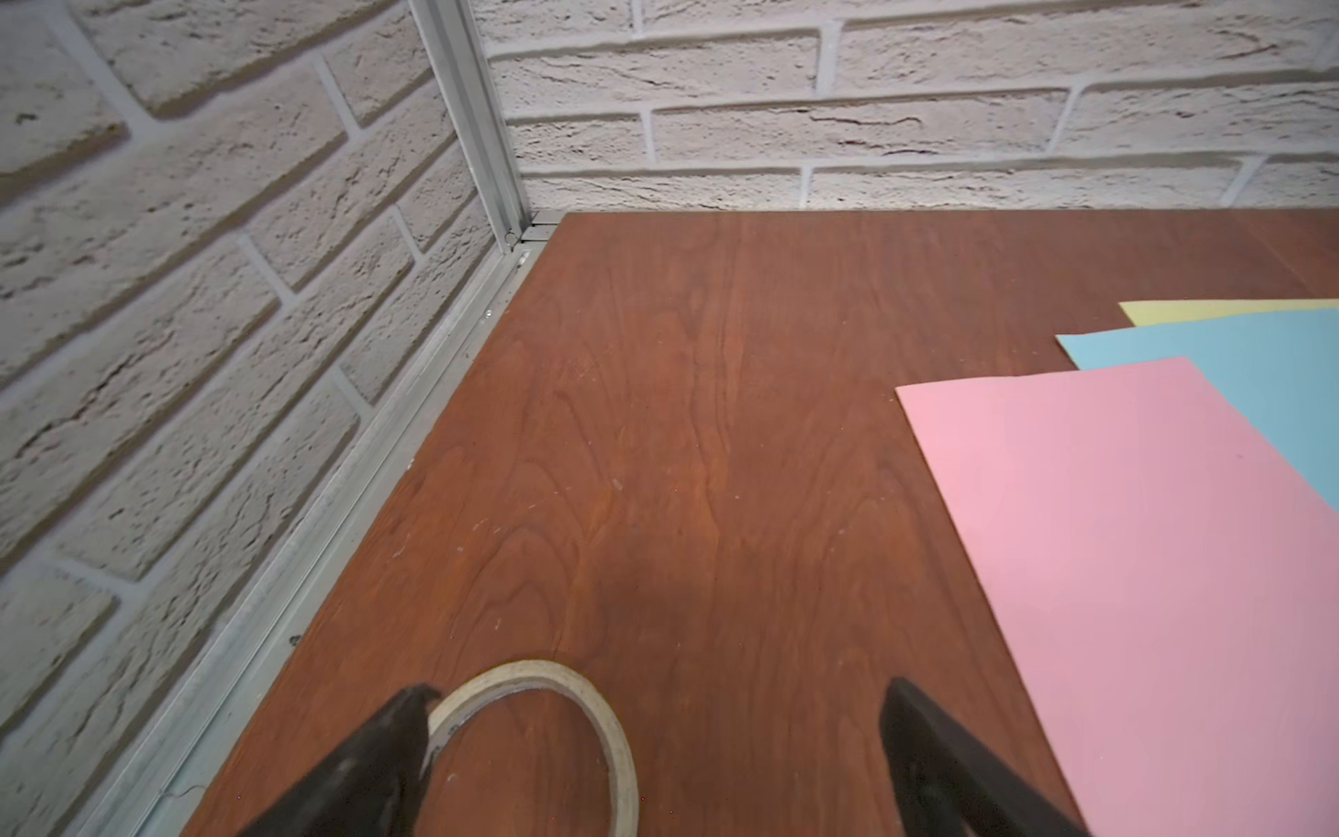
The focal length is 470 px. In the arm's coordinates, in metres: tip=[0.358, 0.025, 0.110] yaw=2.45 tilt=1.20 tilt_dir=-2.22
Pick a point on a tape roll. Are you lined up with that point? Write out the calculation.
Tape roll: at (533, 671)
Going straight down, the gripper lands at: (692, 779)
Error right in the picture ≈ -0.064 m
Error up in the picture ≈ 0.037 m
Picture right, in the arm's axes = (cos(yaw), sin(yaw)) = (cos(2.45), sin(2.45)) = (-0.770, 0.638)
Picture up, in the arm's axes = (-sin(yaw), cos(yaw)) = (-0.638, -0.770)
Move = error right × picture right + error up × picture up = -0.064 × (-0.770, 0.638) + 0.037 × (-0.638, -0.770) = (0.026, -0.069) m
New position = tip + move = (0.358, 0.025) + (0.026, -0.069) = (0.384, -0.044) m
Distance to move = √(0.026² + (-0.069)²) = 0.074 m
Lined up (within 0.02 m)? 0.074 ≥ 0.02, so no
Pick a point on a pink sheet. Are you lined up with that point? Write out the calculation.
Pink sheet: at (1124, 580)
Going straight down, the gripper lands at: (692, 779)
Error right in the picture ≈ 0.182 m
Error up in the picture ≈ 0.060 m
Picture right, in the arm's axes = (cos(yaw), sin(yaw)) = (cos(2.45), sin(2.45)) = (-0.770, 0.638)
Picture up, in the arm's axes = (-sin(yaw), cos(yaw)) = (-0.638, -0.770)
Move = error right × picture right + error up × picture up = 0.182 × (-0.770, 0.638) + 0.060 × (-0.638, -0.770) = (-0.178, 0.070) m
New position = tip + move = (0.358, 0.025) + (-0.178, 0.070) = (0.180, 0.095) m
Distance to move = √((-0.178)² + 0.070²) = 0.191 m
Lined up (within 0.02 m)? 0.191 ≥ 0.02, so no
